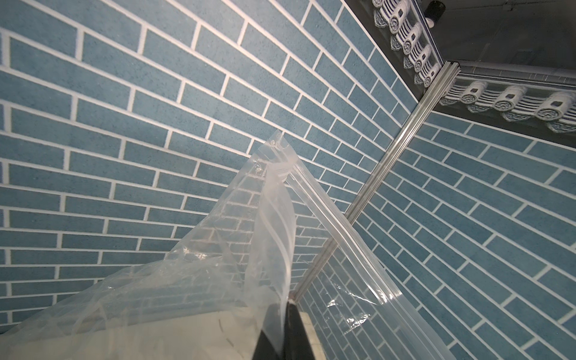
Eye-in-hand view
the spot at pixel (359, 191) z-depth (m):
0.720
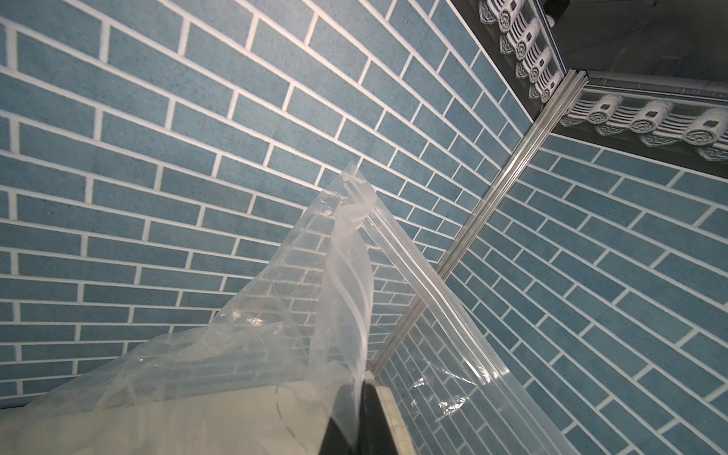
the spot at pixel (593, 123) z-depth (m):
0.540
